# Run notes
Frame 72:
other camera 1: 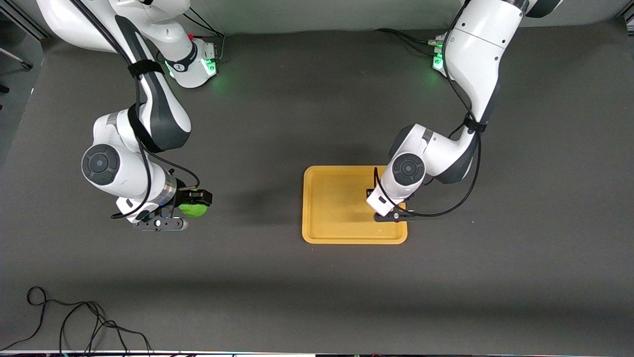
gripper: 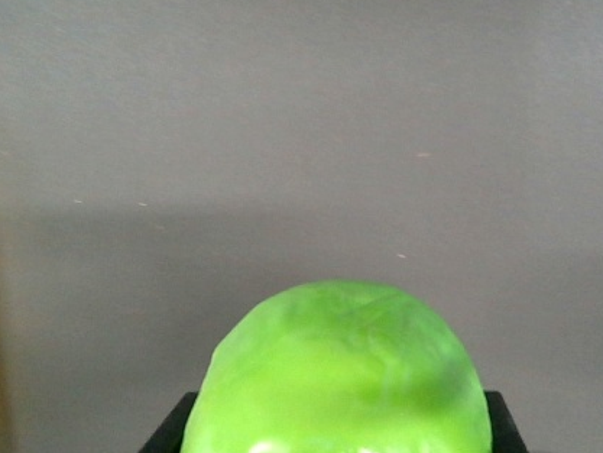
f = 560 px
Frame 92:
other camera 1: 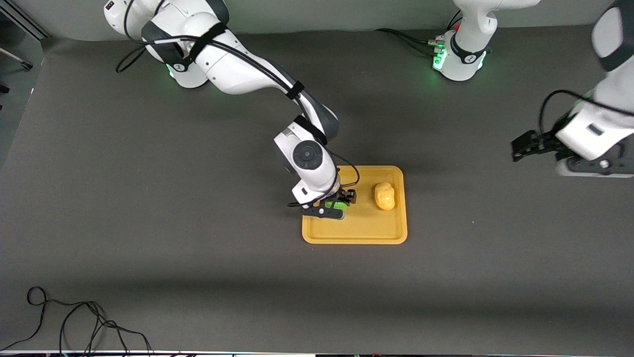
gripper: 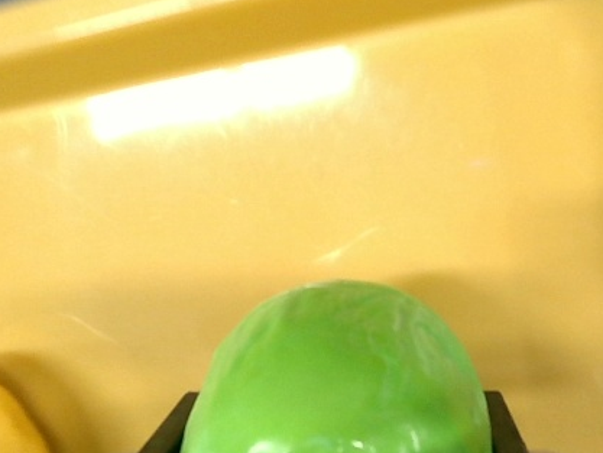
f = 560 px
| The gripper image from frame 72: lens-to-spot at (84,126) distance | 34.9 cm |
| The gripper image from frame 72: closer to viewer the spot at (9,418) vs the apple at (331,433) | The apple at (331,433) |
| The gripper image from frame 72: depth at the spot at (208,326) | 36.7 cm |
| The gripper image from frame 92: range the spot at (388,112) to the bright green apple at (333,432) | 10.8 cm |
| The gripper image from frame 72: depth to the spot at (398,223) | 33.2 cm |
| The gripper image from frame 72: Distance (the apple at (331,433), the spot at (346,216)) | 23.4 cm |
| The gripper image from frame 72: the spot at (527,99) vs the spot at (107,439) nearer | The spot at (527,99) |
